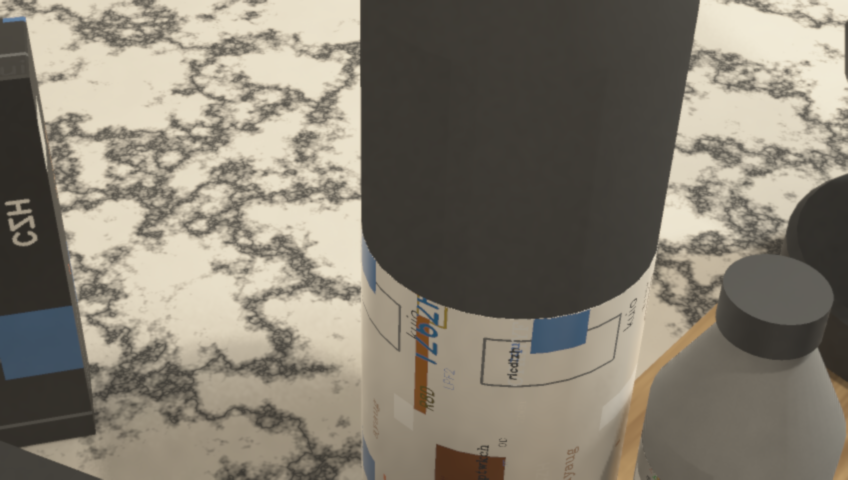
For this image, determine the depth of the spot at pixel 402,328. A rough figure will do.
Answer:
Approximately 15 inches.
Work out how far the spot at pixel 378,300 is from the camera's viewpoint. A rough figure will do.
Answer:
Approximately 15 inches.
closer to camera: the spot at pixel 747,451 or the spot at pixel 62,237?
Answer:
The spot at pixel 747,451.
Less than 8 inches from the camera: is that where the spot at pixel 476,10 is?
Answer:
No.
9 inches — is the spot at pixel 487,237 closer than that to the camera?
Answer:
No.
